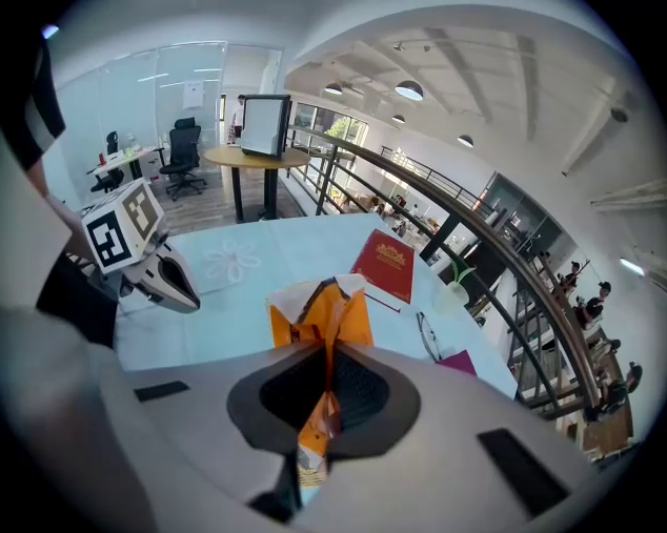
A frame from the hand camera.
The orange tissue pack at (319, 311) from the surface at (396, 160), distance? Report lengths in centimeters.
706.0
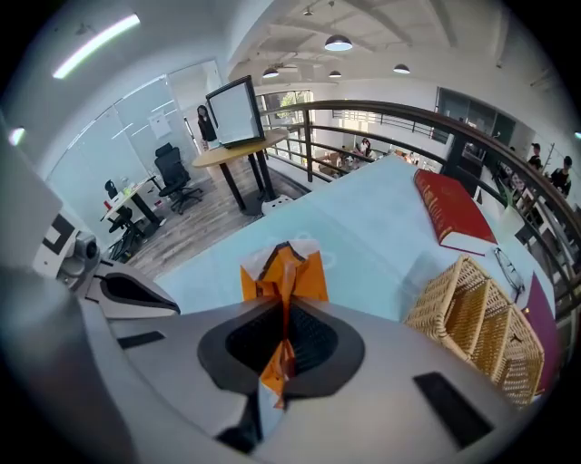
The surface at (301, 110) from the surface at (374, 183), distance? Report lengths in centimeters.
132.1
